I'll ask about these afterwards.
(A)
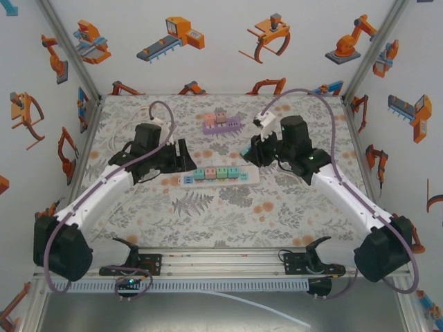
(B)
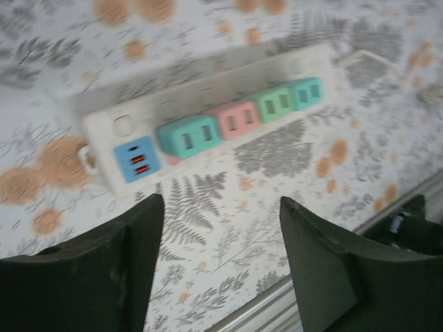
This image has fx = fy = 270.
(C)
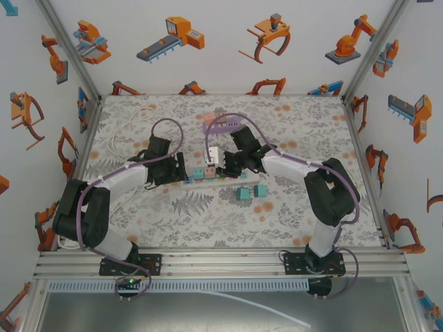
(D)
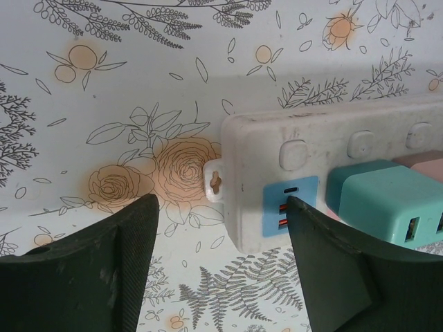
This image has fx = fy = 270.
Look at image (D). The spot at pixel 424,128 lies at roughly 16 cm from the camera.
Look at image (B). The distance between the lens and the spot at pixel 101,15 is 24 cm.
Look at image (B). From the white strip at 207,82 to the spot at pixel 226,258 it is 21 cm.
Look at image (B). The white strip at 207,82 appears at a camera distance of 26 cm.
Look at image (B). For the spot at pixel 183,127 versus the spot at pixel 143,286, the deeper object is the spot at pixel 183,127.
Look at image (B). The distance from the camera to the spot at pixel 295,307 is 42 cm.
